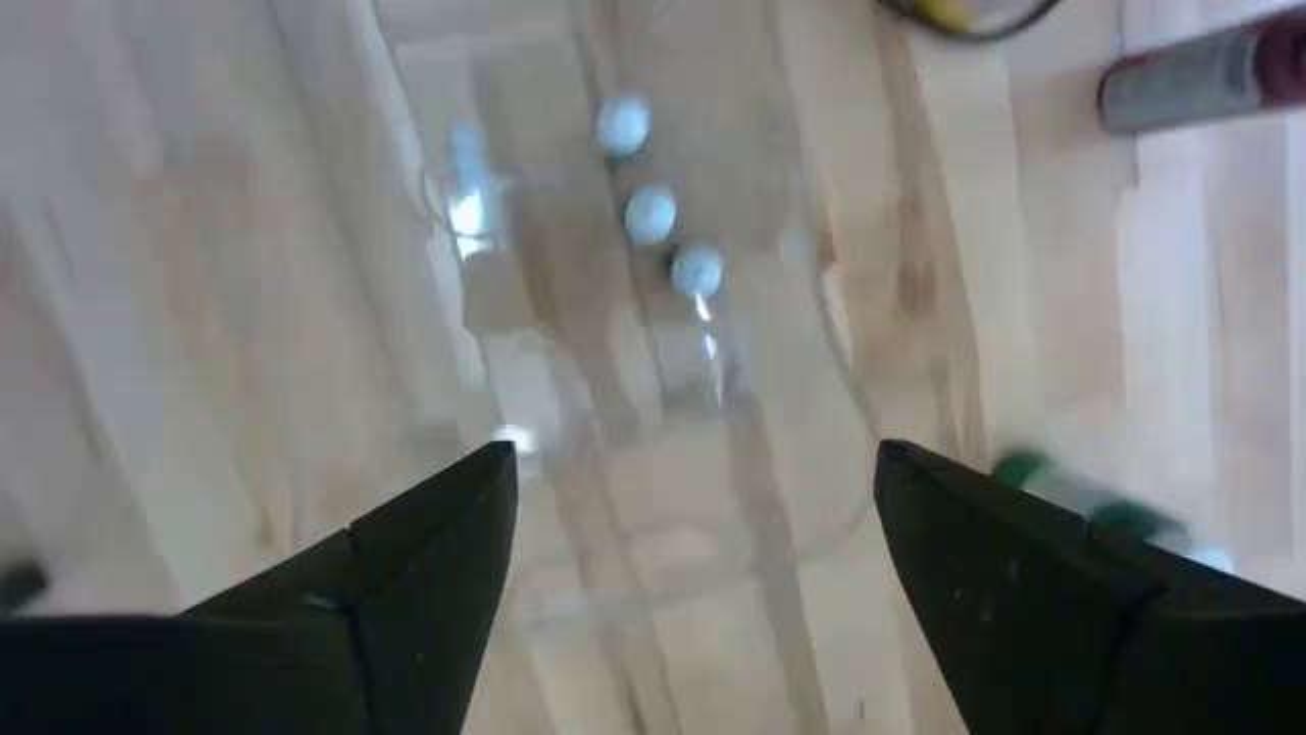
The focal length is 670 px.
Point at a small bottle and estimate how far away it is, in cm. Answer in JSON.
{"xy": [1227, 74], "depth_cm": 23.1}
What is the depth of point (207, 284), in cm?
25.8
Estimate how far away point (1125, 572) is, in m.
0.066
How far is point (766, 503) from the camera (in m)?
0.306
